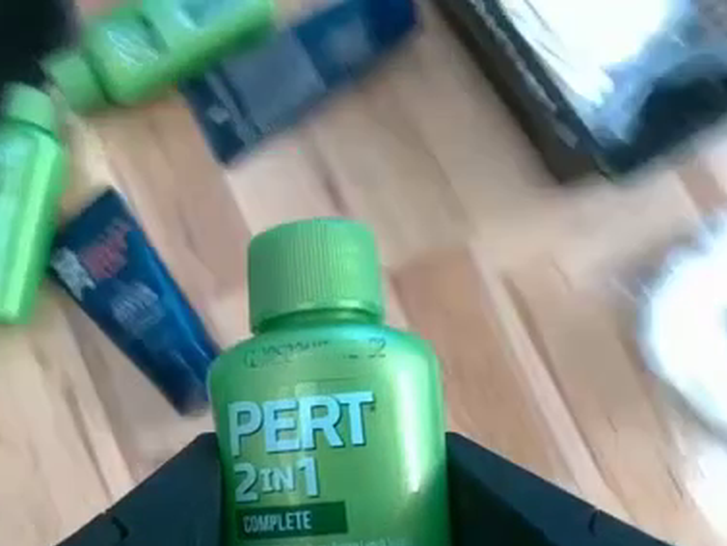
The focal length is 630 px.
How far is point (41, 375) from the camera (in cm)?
26.2
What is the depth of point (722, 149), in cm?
26.4
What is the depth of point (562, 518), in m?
0.072
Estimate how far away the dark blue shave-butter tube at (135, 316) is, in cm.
24.5
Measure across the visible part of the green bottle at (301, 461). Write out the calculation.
Physical size ≈ 3.2 cm
Edge pixels: (224, 465), (444, 454)
Apparent size = √((444 - 224)² + (465 - 454)²) = 220 px
